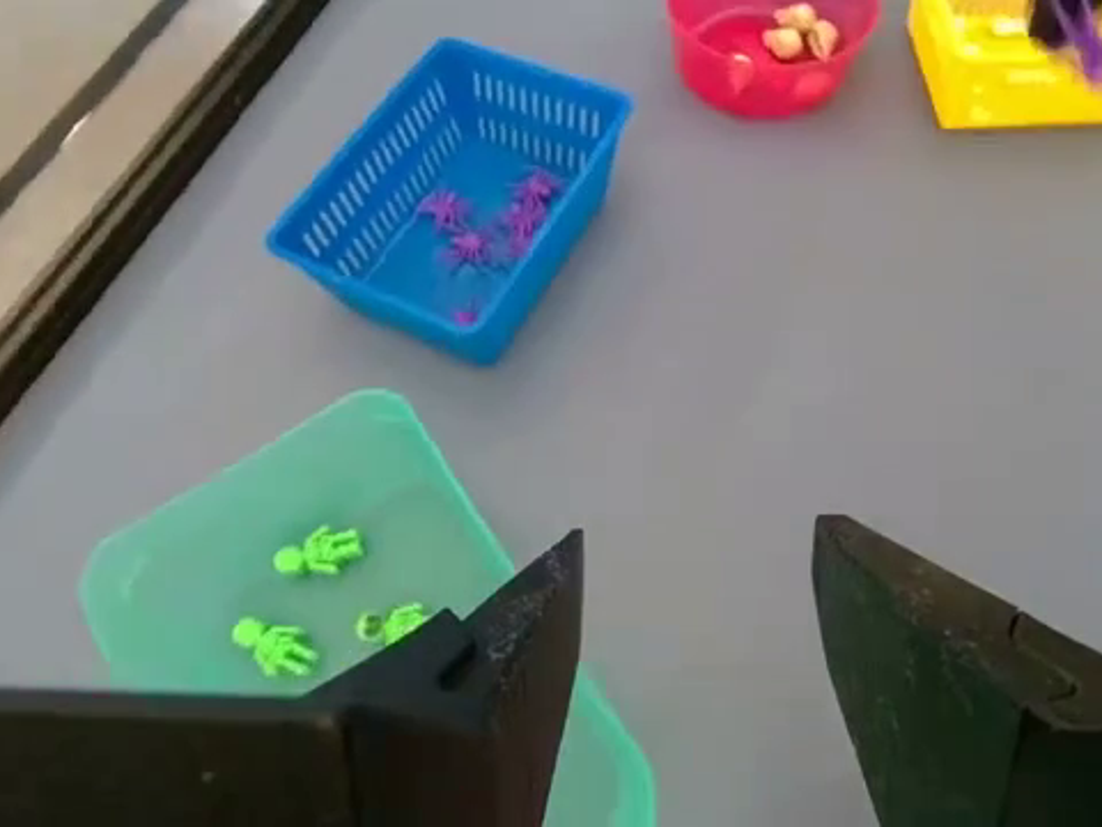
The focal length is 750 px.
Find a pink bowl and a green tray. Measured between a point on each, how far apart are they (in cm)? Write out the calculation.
Pink bowl: at (710, 65), depth: about 40.4 cm
Green tray: at (182, 603), depth: about 29.3 cm
Gap in the image plane: about 34.8 cm
Depth gap = 40.4 - 29.3 = 11.1 cm
Straight-line distance = sqrt(gap in the image plane^2 + depth gap^2) = sqrt(34.8^2 + 11.1^2) = 36.5 cm
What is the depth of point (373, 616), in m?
0.307
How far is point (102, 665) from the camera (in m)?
0.304
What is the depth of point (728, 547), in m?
0.317
